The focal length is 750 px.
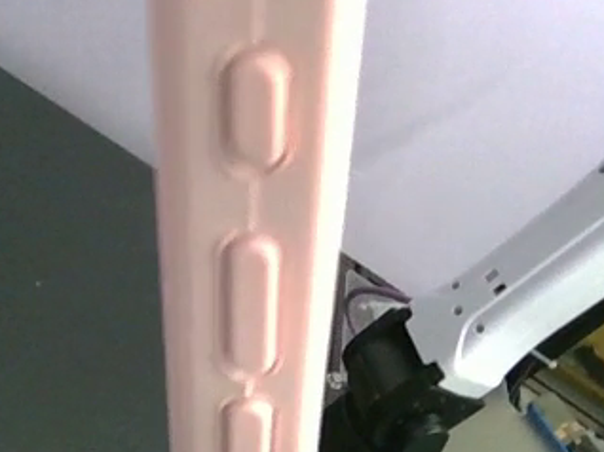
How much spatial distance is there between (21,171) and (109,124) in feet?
0.580

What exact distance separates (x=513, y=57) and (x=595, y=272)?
34.4 centimetres

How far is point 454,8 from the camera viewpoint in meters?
0.705

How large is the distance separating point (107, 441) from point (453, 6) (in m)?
0.487

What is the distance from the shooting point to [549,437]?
84.3cm

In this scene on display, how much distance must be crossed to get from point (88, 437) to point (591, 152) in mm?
559

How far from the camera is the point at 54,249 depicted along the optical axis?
56.1 cm

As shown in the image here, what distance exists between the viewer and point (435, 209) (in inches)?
31.99

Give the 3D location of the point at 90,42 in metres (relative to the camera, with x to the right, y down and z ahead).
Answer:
(-0.209, -0.180, 0.722)

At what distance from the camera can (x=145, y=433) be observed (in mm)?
495

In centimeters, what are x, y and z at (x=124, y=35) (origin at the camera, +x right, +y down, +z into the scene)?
(-17.3, -18.5, 71.8)

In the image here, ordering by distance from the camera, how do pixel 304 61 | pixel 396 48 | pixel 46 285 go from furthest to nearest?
1. pixel 396 48
2. pixel 46 285
3. pixel 304 61

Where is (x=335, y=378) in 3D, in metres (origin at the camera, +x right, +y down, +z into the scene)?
(0.027, 0.133, 0.653)

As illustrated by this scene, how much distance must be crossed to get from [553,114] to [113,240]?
0.436 metres

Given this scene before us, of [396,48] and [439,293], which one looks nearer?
[439,293]

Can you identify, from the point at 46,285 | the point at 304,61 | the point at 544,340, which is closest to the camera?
the point at 304,61

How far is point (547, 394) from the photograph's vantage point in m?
0.910

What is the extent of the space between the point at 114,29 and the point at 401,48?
0.900ft

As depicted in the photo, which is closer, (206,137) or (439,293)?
(206,137)

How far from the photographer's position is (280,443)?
0.057 meters

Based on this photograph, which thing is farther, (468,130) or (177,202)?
(468,130)

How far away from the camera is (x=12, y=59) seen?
28.73 inches

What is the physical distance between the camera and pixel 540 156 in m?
0.777
